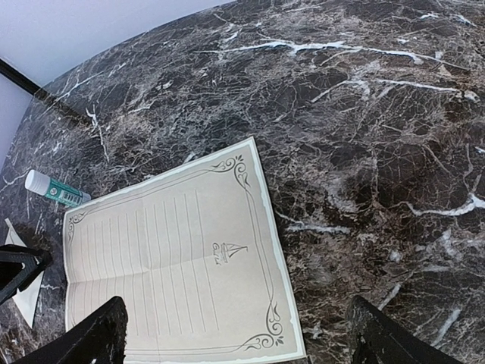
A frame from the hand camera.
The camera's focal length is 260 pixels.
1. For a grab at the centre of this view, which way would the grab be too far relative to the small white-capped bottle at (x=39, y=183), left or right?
right
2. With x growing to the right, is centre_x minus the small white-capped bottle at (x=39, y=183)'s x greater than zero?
yes
